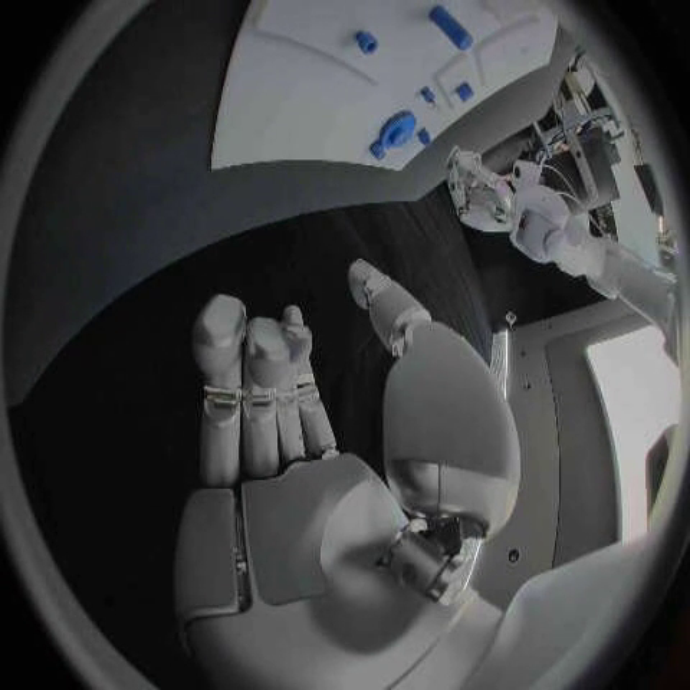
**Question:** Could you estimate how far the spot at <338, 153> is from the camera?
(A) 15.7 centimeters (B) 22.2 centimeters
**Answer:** (B) 22.2 centimeters

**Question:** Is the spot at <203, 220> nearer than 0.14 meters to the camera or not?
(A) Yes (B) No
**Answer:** (B) No

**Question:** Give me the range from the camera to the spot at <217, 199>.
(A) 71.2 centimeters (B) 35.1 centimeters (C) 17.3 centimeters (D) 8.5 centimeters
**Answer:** (C) 17.3 centimeters

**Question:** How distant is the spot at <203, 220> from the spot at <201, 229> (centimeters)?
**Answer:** 1.5 centimeters

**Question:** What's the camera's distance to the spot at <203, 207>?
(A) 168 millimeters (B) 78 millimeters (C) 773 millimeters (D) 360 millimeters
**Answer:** (A) 168 millimeters

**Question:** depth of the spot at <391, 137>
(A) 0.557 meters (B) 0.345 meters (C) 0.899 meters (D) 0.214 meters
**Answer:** (D) 0.214 meters

